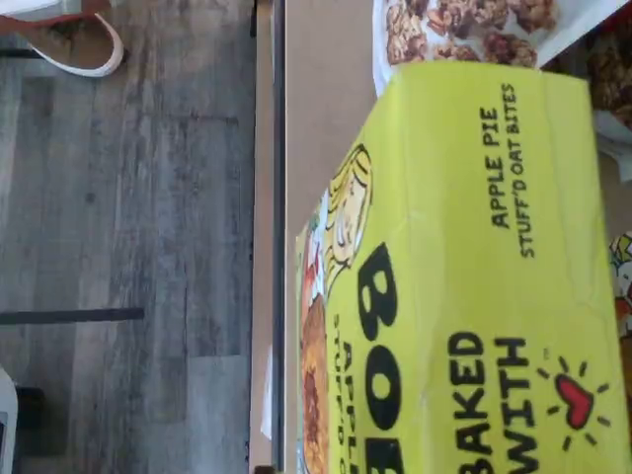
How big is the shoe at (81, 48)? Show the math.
True span: about 13.4 cm
Edge pixels: (42, 57), (120, 40)
Span in the image = sqrt((120 - 42)^2 + (57 - 40)^2) = 80 px
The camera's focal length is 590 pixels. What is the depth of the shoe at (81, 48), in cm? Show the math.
Distance = focal length * true span / span in the image = 590 * 13.4 / 80 = 98.8 cm
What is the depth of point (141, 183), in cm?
102.2
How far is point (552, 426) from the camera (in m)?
0.118
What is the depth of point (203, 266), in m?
1.000
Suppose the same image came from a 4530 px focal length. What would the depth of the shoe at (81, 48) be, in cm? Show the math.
Distance = focal length * true span / span in the image = 4530 * 13.4 / 80 = 758.8 cm
